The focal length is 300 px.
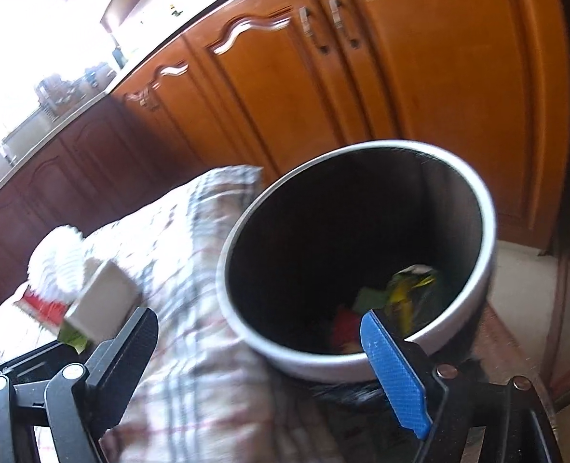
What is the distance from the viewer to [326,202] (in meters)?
0.291

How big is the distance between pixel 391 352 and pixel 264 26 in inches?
27.26

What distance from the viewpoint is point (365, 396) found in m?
0.149

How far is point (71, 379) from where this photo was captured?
59 millimetres

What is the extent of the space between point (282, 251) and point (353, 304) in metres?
0.122

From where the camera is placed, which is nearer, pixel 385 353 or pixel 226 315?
pixel 385 353

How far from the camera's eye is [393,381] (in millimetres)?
83

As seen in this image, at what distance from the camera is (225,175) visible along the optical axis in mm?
407

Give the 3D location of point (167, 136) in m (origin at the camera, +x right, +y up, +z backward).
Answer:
(-0.543, 0.445, -1.260)

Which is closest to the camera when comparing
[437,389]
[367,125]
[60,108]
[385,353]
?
[437,389]

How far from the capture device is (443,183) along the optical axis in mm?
220

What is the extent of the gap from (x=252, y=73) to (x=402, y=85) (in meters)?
0.390

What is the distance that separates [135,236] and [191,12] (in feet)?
2.049

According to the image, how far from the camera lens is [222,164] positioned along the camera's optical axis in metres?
1.162

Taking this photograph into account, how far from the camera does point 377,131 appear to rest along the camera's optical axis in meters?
0.628

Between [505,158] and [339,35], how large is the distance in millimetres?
406

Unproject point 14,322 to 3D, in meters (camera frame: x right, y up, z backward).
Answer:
(-0.538, -0.189, -0.389)

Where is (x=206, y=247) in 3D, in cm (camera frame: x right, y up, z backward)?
(-7.1, -1.5, -26.3)

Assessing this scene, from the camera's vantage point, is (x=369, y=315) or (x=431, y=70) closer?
(x=369, y=315)

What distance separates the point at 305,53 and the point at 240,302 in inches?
22.54

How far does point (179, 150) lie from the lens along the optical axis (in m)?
1.281

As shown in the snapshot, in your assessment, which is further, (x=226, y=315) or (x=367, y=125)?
(x=367, y=125)

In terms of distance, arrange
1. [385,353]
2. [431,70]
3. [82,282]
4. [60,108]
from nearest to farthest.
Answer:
[385,353], [82,282], [431,70], [60,108]
